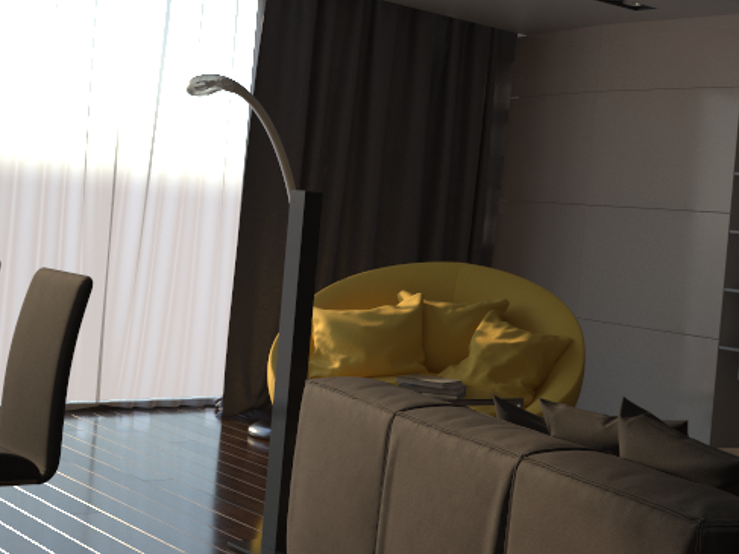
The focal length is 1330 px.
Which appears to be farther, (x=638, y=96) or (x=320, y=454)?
(x=638, y=96)

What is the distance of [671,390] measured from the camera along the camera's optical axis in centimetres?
742

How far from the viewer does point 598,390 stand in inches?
311

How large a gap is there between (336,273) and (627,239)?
1819 millimetres

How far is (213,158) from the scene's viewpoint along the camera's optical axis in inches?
316

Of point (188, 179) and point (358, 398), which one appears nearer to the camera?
point (358, 398)

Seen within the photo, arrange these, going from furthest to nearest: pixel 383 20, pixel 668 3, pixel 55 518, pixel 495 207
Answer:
pixel 495 207
pixel 383 20
pixel 668 3
pixel 55 518

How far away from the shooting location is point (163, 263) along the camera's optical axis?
7.86 meters

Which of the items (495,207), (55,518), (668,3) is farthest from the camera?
(495,207)

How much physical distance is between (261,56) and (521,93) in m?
1.95

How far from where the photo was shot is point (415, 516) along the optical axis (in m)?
3.58

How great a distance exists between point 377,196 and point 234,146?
900 mm

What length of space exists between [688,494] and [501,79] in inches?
255

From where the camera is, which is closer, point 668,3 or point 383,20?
point 668,3

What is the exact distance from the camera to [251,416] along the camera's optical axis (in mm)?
7876

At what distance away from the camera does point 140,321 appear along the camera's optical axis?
307 inches

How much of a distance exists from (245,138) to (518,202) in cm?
185

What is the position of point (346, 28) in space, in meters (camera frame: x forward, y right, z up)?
(8.11, -0.13, 1.50)

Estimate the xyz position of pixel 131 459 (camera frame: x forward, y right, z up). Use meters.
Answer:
(6.36, -1.07, -0.83)

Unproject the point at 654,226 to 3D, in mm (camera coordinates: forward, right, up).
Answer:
(7585, 1643, 289)

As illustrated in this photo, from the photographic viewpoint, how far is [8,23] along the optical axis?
7123mm

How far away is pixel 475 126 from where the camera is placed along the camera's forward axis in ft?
28.6

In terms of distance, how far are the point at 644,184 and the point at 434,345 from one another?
1901 mm
